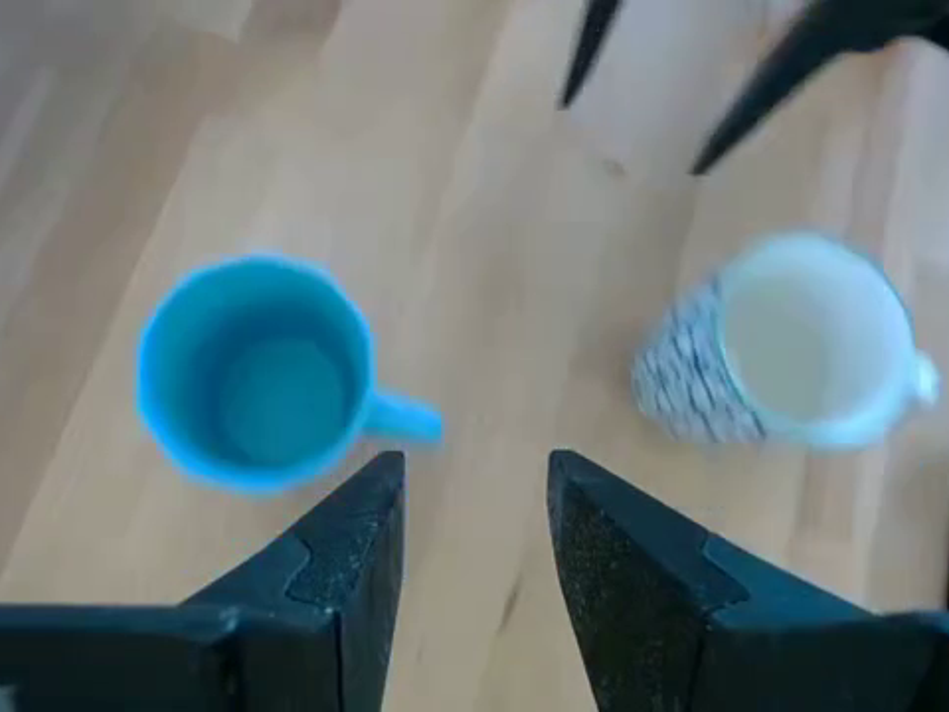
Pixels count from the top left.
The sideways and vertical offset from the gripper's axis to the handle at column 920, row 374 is 0.191 metres to the right and 0.035 metres down.
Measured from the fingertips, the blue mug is 0.218 metres away.
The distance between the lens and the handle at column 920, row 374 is 0.252 metres.
